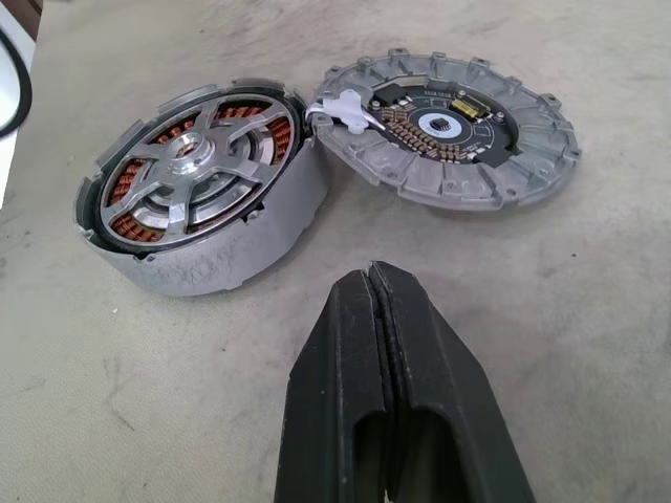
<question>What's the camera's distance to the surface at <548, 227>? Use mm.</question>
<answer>Approximately 126 millimetres</answer>
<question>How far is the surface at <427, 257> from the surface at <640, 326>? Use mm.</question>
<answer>Approximately 57 millimetres</answer>
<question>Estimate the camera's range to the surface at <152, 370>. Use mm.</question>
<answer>Approximately 130 millimetres</answer>
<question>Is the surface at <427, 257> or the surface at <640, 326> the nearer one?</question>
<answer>The surface at <640, 326></answer>
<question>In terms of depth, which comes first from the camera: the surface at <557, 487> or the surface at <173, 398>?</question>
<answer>The surface at <557, 487></answer>
